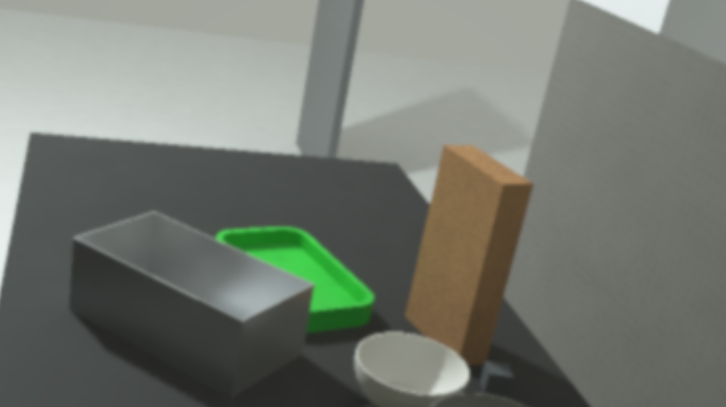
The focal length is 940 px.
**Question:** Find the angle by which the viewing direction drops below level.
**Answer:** 21 degrees

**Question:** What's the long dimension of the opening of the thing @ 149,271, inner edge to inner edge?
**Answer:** 21.0 centimeters

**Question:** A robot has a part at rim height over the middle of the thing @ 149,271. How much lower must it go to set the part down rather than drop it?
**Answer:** 7.9 centimeters

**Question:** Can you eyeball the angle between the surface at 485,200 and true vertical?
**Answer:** 0 degrees

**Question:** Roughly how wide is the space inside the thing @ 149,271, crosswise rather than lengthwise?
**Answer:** 11.0 centimeters

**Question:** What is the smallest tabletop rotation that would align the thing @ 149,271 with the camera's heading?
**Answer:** 62 degrees

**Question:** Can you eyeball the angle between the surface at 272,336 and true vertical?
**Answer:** 0 degrees

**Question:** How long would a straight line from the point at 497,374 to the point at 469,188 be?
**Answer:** 18.8 centimeters

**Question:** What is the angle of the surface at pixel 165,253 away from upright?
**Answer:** 0 degrees

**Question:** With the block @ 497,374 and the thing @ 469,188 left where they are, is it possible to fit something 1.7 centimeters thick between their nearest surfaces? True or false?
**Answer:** true

